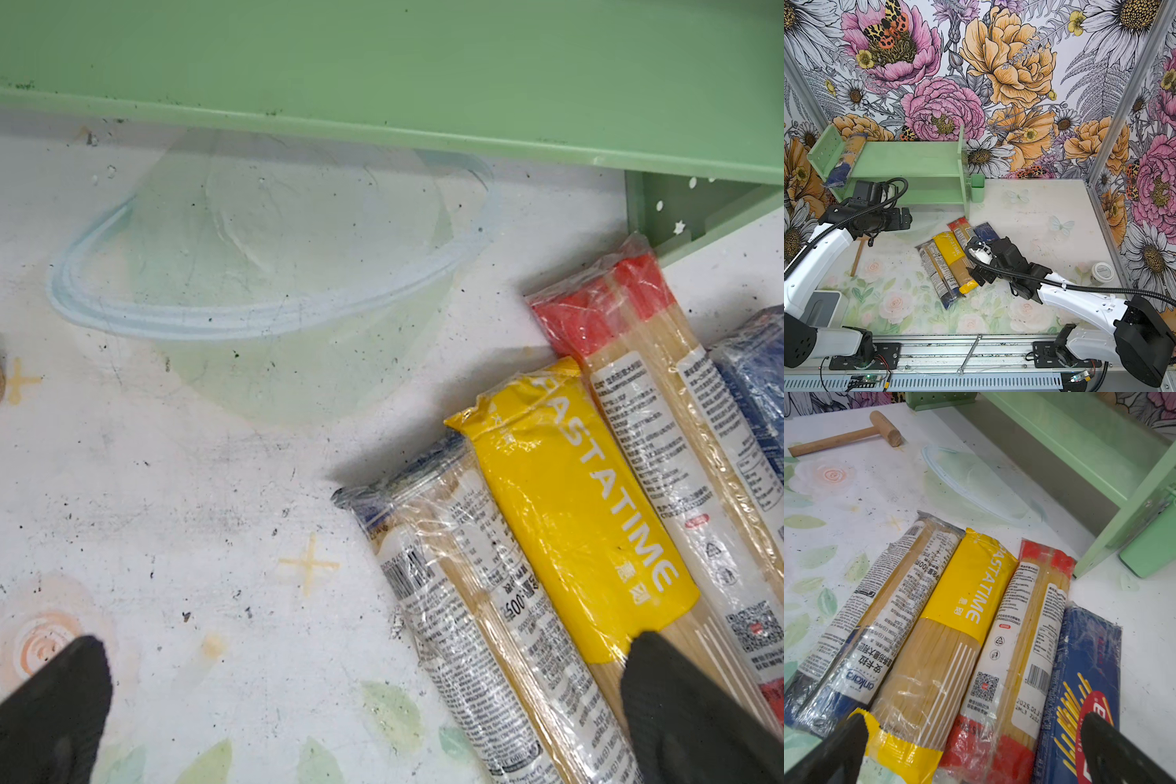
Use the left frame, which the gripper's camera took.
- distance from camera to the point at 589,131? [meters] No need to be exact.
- 0.22 meters
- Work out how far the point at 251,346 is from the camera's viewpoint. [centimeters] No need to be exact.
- 31 centimeters
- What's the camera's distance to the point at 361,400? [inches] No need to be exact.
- 12 inches
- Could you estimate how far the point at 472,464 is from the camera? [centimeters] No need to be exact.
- 30 centimeters
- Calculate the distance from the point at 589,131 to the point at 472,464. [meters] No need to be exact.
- 0.16 meters
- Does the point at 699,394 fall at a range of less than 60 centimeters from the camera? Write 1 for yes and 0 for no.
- 1
